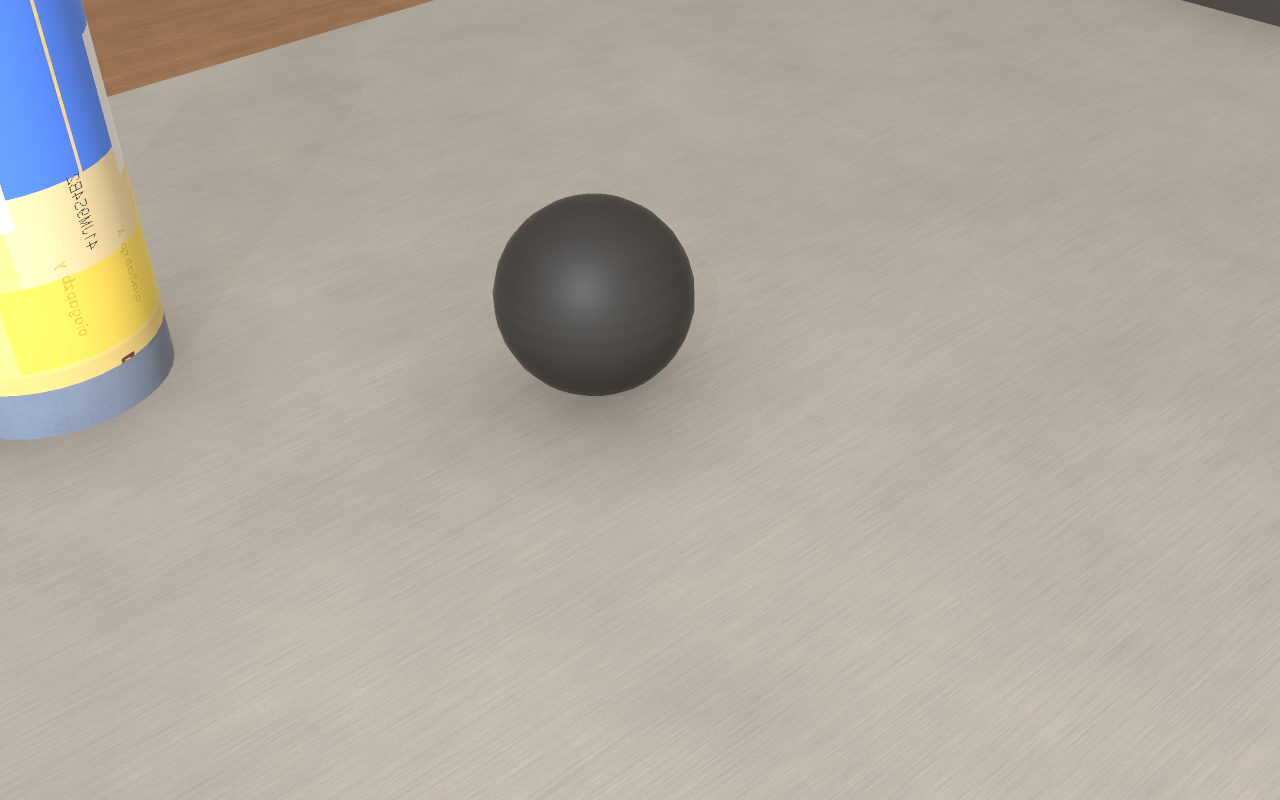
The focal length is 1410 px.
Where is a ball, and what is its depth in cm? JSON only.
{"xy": [594, 294], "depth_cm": 36.8}
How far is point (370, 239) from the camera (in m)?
0.487
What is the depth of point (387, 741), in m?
0.302
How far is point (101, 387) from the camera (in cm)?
39.8
